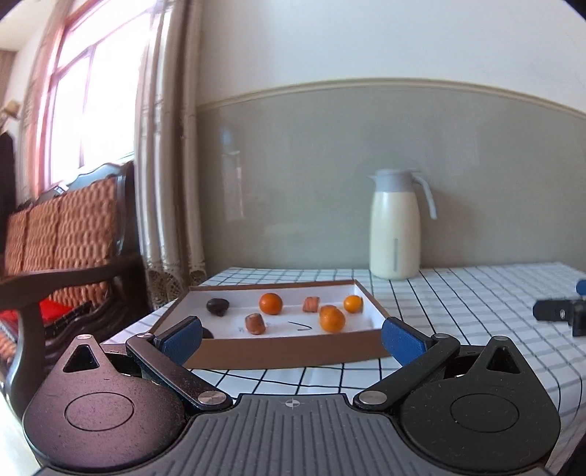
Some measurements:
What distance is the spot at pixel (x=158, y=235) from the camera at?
around 30.3 inches

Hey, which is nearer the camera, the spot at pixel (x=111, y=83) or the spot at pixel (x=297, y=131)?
the spot at pixel (x=297, y=131)

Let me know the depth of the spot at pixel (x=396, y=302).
around 20.5 inches

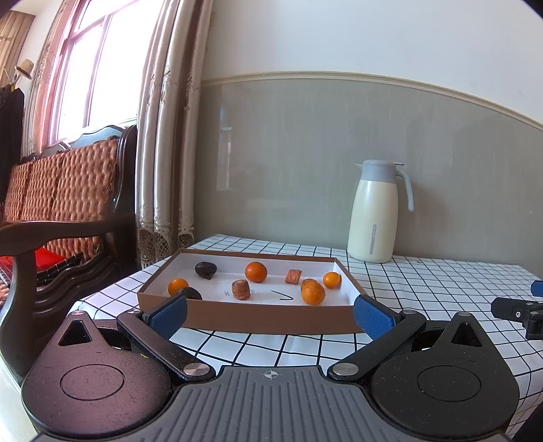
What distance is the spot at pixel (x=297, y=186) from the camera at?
around 31.4 inches

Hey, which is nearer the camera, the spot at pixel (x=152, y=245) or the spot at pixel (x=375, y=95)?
the spot at pixel (x=375, y=95)

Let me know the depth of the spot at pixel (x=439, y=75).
around 23.7 inches

